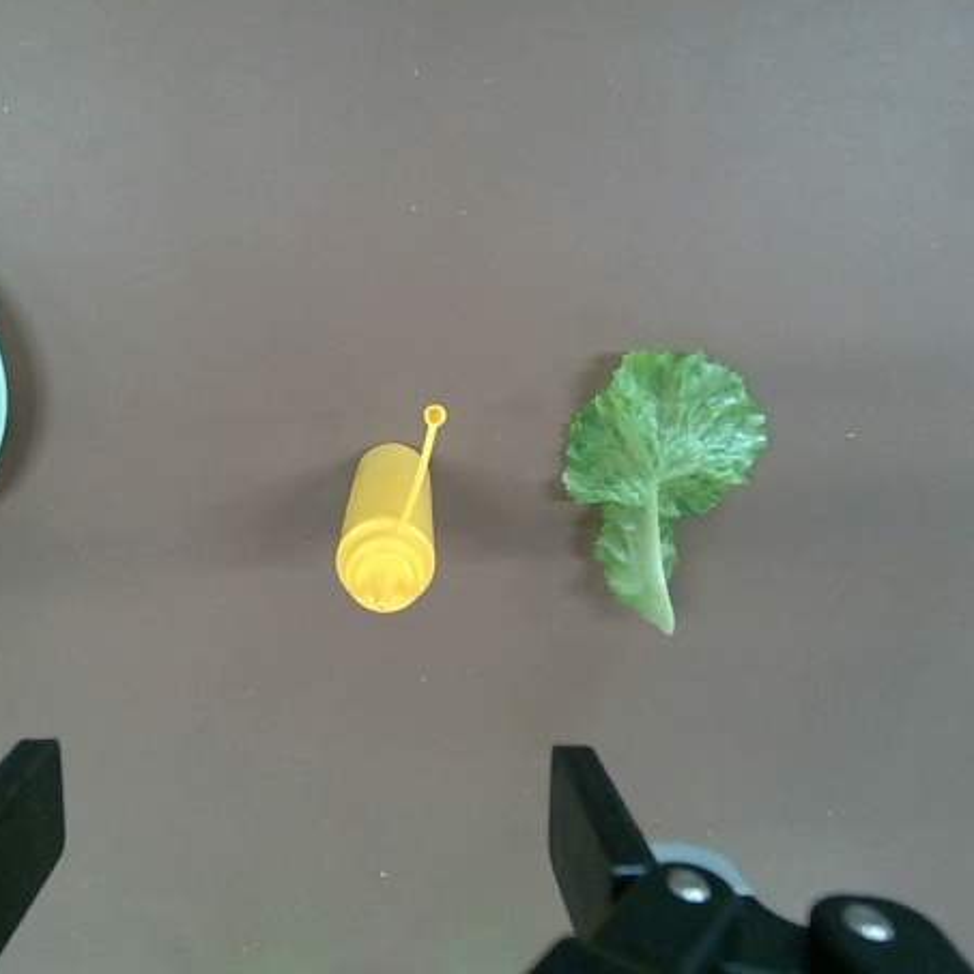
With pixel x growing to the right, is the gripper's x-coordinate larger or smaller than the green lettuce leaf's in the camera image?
smaller
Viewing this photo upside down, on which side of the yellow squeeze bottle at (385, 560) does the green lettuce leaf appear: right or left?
left
